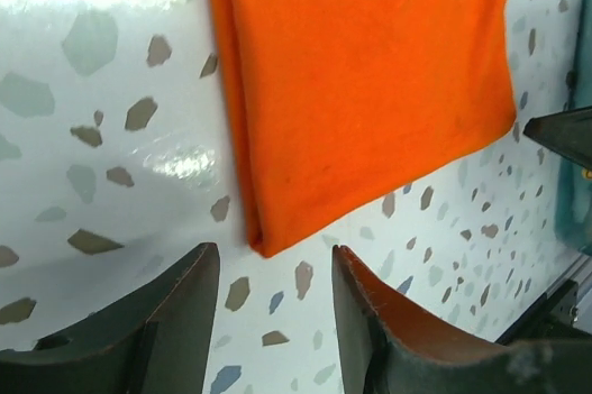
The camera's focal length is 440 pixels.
The separation between the fingertips and the orange cloth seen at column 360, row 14 measures 0.116 m.
